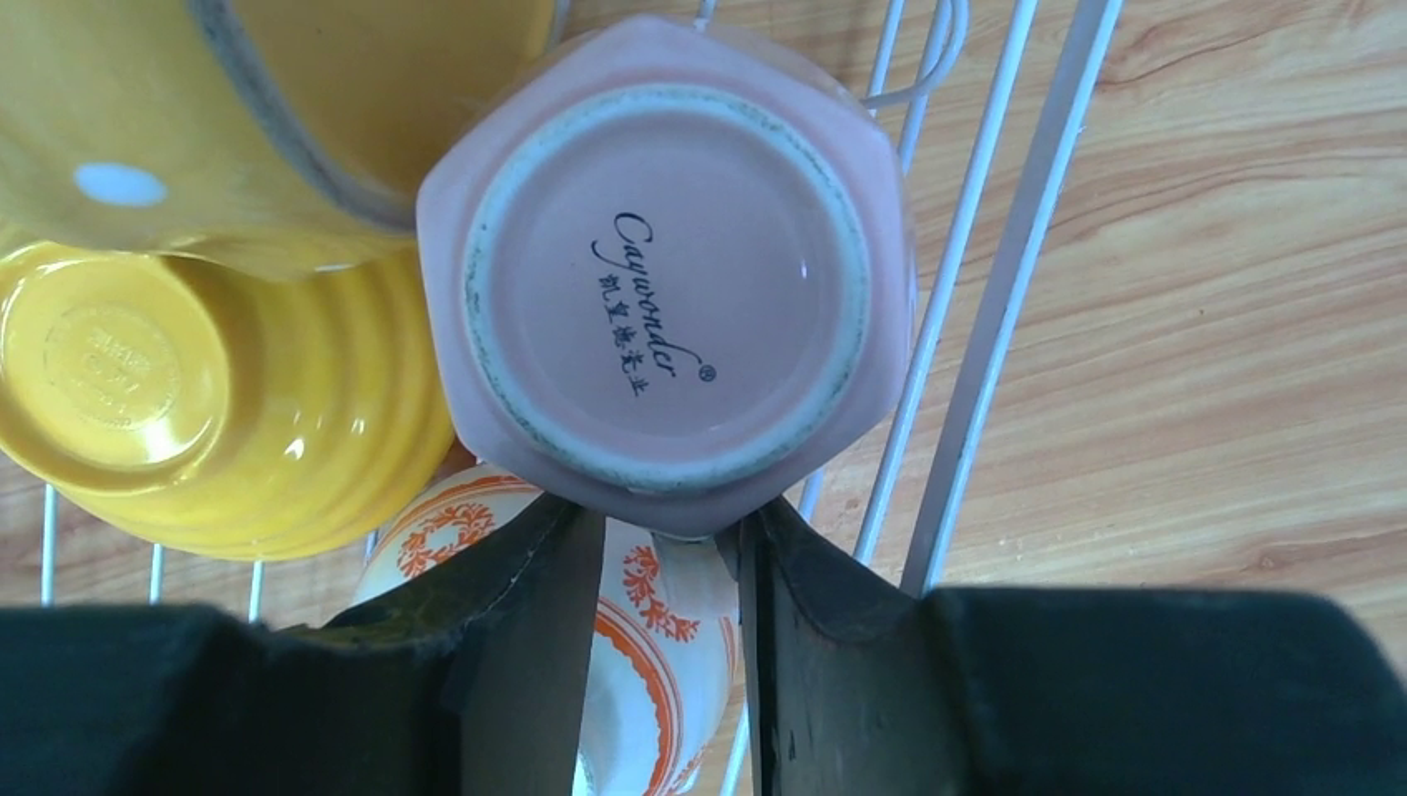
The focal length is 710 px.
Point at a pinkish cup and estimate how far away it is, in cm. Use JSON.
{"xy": [664, 266], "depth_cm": 8.5}
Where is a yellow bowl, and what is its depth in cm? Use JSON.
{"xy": [199, 415], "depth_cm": 14.8}
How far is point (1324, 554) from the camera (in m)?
0.232
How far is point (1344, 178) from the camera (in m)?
0.209
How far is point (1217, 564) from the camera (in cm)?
23.3
